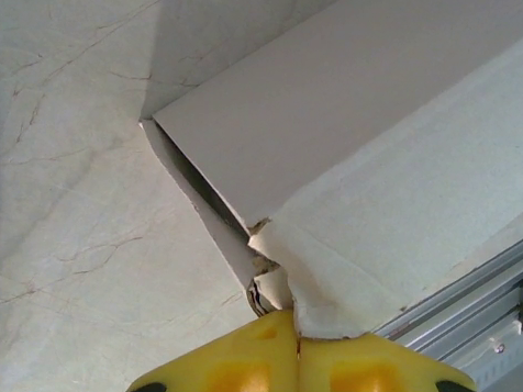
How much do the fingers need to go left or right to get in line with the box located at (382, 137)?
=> Right 19 millimetres.
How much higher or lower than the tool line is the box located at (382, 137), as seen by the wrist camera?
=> Up 37 millimetres.
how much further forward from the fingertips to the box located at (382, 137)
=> 21 millimetres.
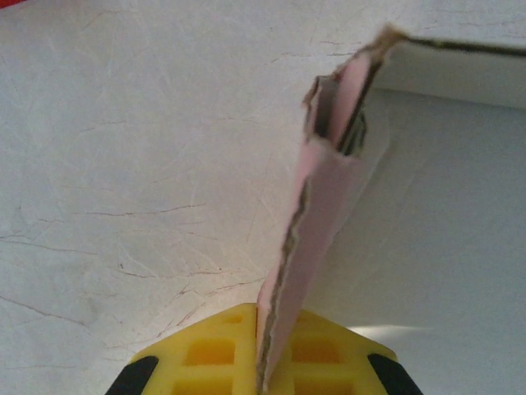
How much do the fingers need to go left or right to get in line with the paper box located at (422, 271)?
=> Right 65 millimetres.
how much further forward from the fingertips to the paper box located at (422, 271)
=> 34 millimetres.
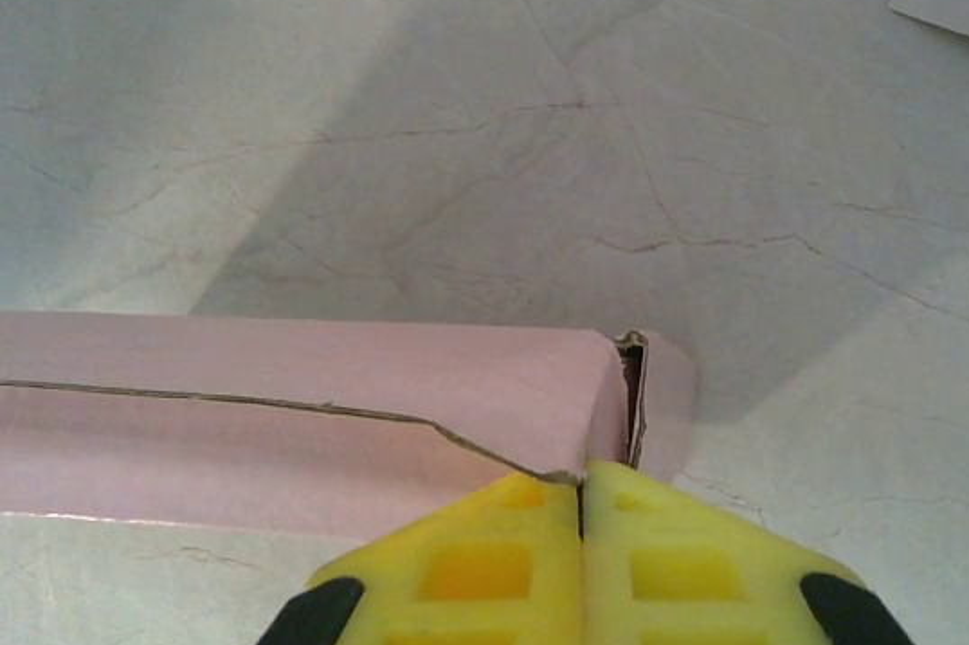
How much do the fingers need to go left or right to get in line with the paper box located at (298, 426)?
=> Left 43 millimetres.
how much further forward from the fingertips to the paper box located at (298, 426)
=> 17 millimetres.
